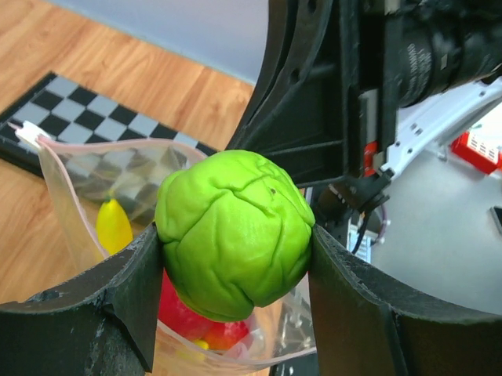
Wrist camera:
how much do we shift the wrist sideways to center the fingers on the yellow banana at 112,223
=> 104 millimeters left
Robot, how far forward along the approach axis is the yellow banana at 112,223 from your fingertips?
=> 72 millimeters
